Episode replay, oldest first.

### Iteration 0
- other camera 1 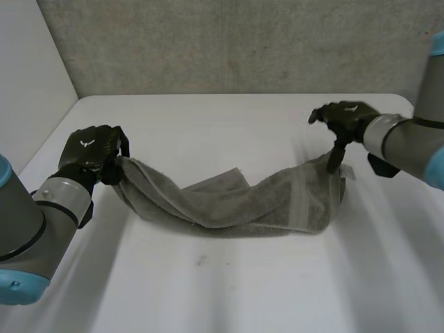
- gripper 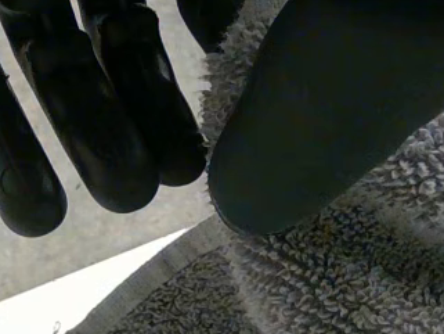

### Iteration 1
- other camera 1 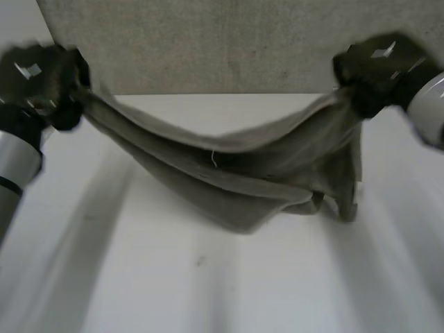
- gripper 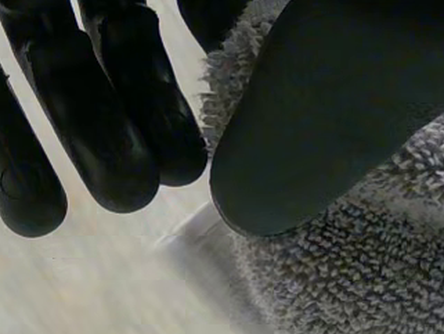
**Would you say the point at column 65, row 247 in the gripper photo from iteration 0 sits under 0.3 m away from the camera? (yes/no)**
No.

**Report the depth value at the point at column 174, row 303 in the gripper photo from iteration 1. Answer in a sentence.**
From the look of it, the point at column 174, row 303 in the gripper photo from iteration 1 is 0.679 m from the camera.

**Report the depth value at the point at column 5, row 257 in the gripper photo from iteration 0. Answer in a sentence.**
The photo places the point at column 5, row 257 in the gripper photo from iteration 0 at a depth of 0.638 m.

